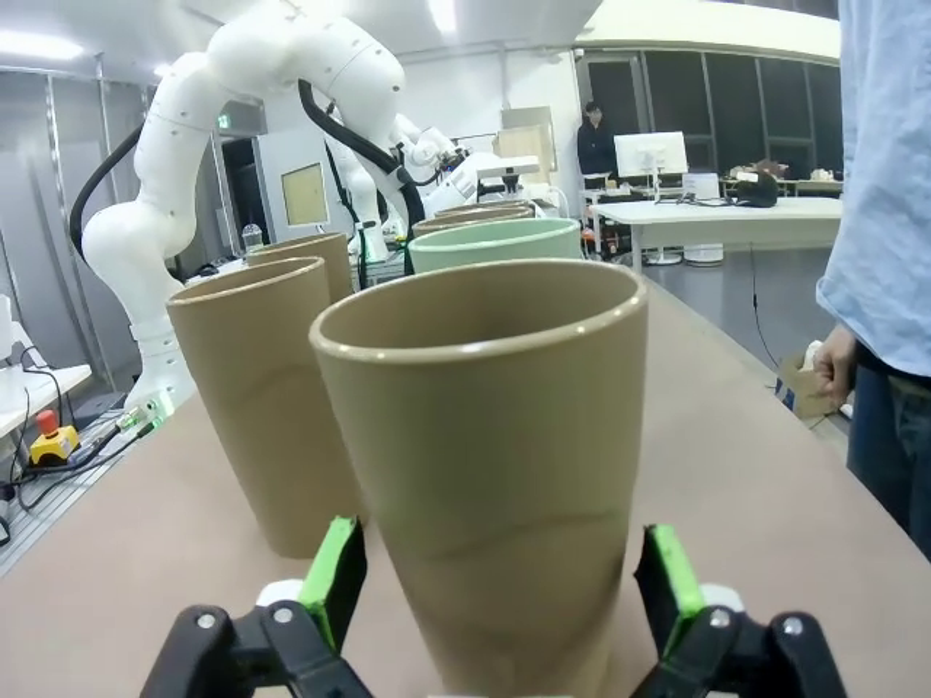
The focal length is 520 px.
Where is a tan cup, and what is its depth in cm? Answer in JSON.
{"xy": [470, 377], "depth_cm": 9.4}
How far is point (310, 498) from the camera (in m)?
0.266
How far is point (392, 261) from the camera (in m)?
2.297
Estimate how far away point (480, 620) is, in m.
0.126
